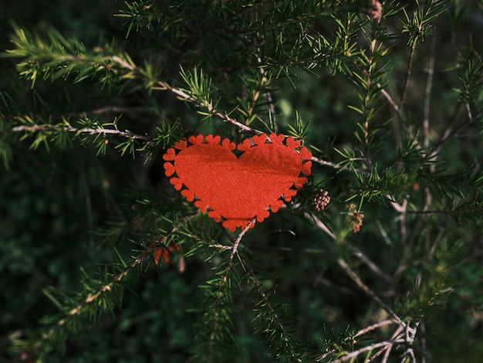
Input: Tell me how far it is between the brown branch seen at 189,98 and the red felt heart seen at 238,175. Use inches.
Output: 2.5 inches
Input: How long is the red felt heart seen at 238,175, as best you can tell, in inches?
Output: 3.8 inches
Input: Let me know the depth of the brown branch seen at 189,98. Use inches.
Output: 16.5 inches
